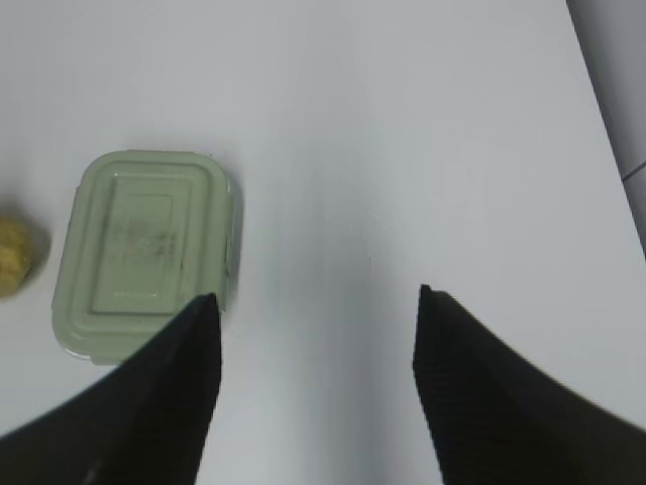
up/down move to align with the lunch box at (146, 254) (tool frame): down: 0.08m
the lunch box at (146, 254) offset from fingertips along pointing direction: 0.18m
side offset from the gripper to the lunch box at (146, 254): left: 0.11m
